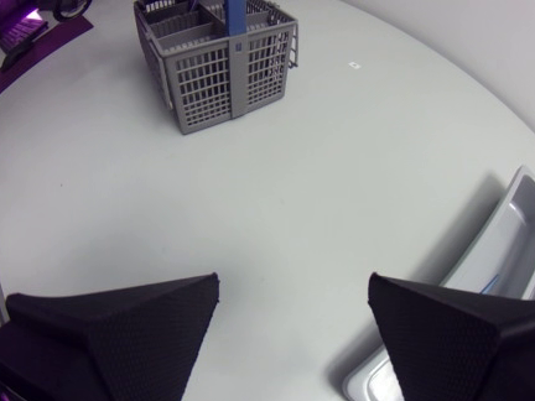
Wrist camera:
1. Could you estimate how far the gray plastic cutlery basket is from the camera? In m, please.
0.250 m
